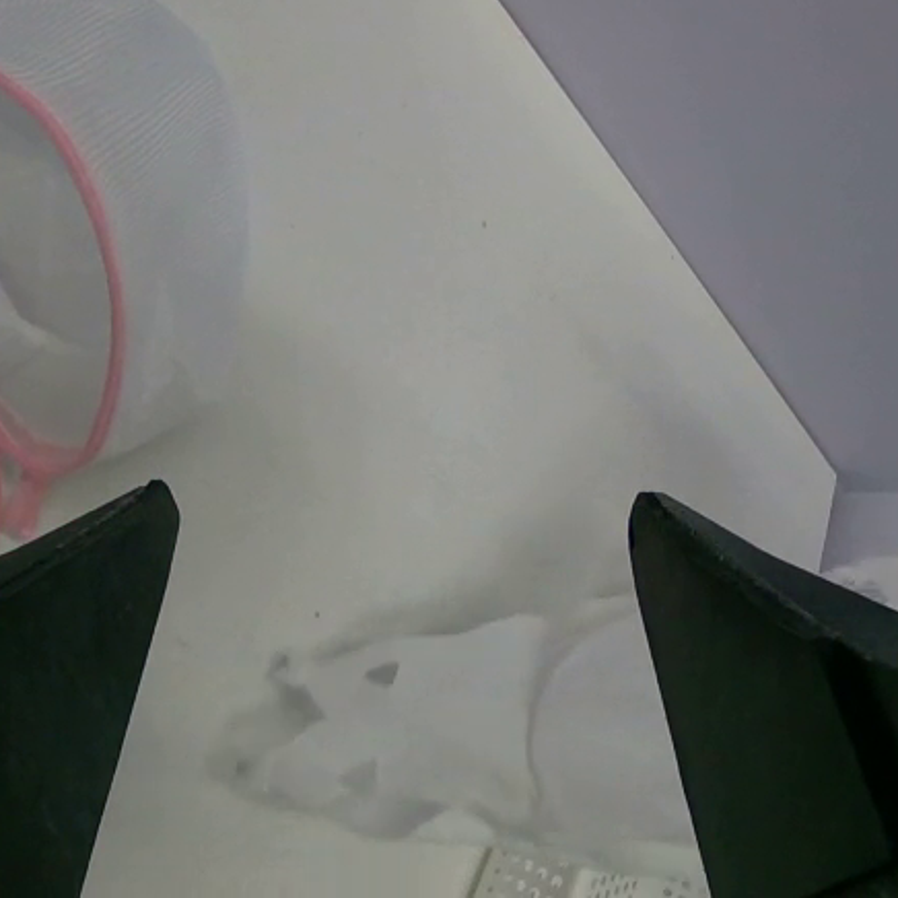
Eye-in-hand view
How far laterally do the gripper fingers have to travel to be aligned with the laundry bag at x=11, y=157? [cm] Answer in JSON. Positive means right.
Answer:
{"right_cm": -17.0}
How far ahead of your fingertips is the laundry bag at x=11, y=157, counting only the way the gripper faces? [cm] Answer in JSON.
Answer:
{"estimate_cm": 20.6}
